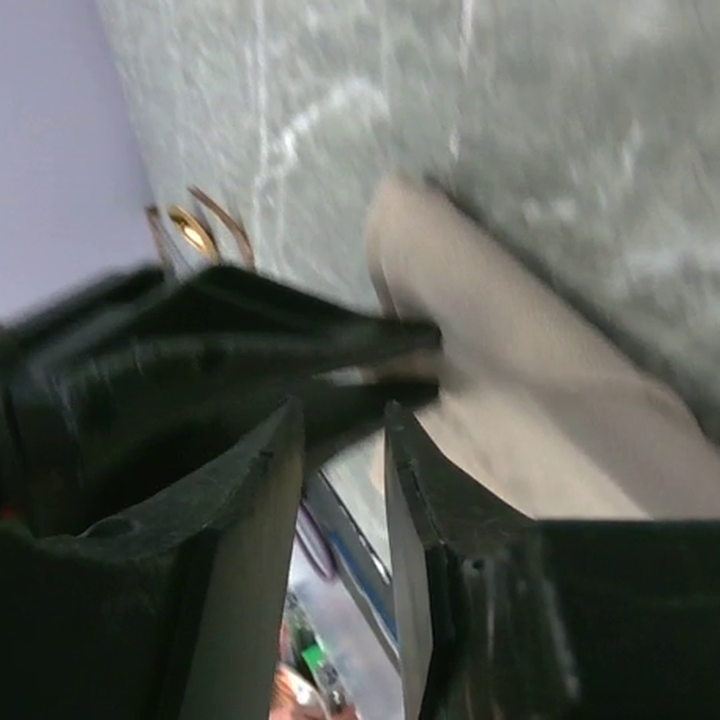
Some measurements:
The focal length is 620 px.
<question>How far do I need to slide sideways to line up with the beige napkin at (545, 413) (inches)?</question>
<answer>right by 2.0</answer>
